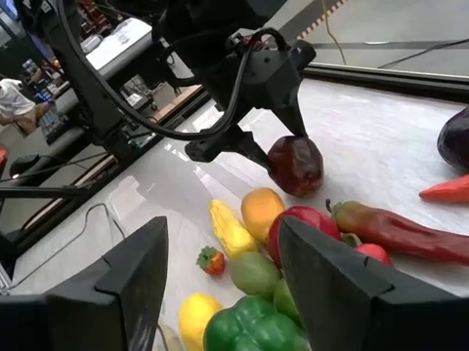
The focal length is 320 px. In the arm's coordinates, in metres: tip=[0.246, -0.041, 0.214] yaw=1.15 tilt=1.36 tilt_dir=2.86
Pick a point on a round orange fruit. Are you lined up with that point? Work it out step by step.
Round orange fruit: pixel (262, 210)
Going straight down, the gripper lands: below the picture
Error right in the picture ≈ -0.030 m
Error up in the picture ≈ 0.206 m
Picture right, in the arm's axes = (cos(yaw), sin(yaw)) = (cos(1.15), sin(1.15)) = (0.408, 0.913)
Picture up, in the arm's axes = (-sin(yaw), cos(yaw)) = (-0.913, 0.408)
Move = error right × picture right + error up × picture up = -0.030 × (0.408, 0.913) + 0.206 × (-0.913, 0.408) = (-0.200, 0.057) m
Goal = tip + move = (0.246, -0.041) + (-0.200, 0.057) = (0.046, 0.016) m
Distance to move = √((-0.200)² + 0.057²) = 0.208 m
Lined up (within 0.02 m)? 0.208 ≥ 0.02, so no
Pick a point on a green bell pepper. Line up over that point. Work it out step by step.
Green bell pepper: pixel (253, 327)
Going straight down, the gripper lands: below the picture
Error right in the picture ≈ -0.051 m
Error up in the picture ≈ 0.053 m
Picture right, in the arm's axes = (cos(yaw), sin(yaw)) = (cos(1.15), sin(1.15)) = (0.408, 0.913)
Picture up, in the arm's axes = (-sin(yaw), cos(yaw)) = (-0.913, 0.408)
Move = error right × picture right + error up × picture up = -0.051 × (0.408, 0.913) + 0.053 × (-0.913, 0.408) = (-0.069, -0.025) m
Goal = tip + move = (0.246, -0.041) + (-0.069, -0.025) = (0.177, -0.066) m
Distance to move = √((-0.069)² + (-0.025)²) = 0.073 m
Already lined up (within 0.02 m)? 0.073 ≥ 0.02, so no
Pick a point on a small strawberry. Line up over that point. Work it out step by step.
Small strawberry: pixel (211, 259)
Going straight down, the gripper lands: below the picture
Error right in the picture ≈ -0.110 m
Error up in the picture ≈ 0.183 m
Picture right, in the arm's axes = (cos(yaw), sin(yaw)) = (cos(1.15), sin(1.15)) = (0.408, 0.913)
Picture up, in the arm's axes = (-sin(yaw), cos(yaw)) = (-0.913, 0.408)
Move = error right × picture right + error up × picture up = -0.110 × (0.408, 0.913) + 0.183 × (-0.913, 0.408) = (-0.212, -0.026) m
Goal = tip + move = (0.246, -0.041) + (-0.212, -0.026) = (0.034, -0.067) m
Distance to move = √((-0.212)² + (-0.026)²) = 0.214 m
Already lined up (within 0.02 m)? 0.214 ≥ 0.02, so no
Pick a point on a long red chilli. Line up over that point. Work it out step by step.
Long red chilli: pixel (409, 234)
Going straight down, the gripper lands: below the picture
Error right in the picture ≈ 0.087 m
Error up in the picture ≈ 0.120 m
Picture right, in the arm's axes = (cos(yaw), sin(yaw)) = (cos(1.15), sin(1.15)) = (0.408, 0.913)
Picture up, in the arm's axes = (-sin(yaw), cos(yaw)) = (-0.913, 0.408)
Move = error right × picture right + error up × picture up = 0.087 × (0.408, 0.913) + 0.120 × (-0.913, 0.408) = (-0.074, 0.128) m
Goal = tip + move = (0.246, -0.041) + (-0.074, 0.128) = (0.172, 0.087) m
Distance to move = √((-0.074)² + 0.128²) = 0.148 m
Already lined up (within 0.02 m)? 0.148 ≥ 0.02, so no
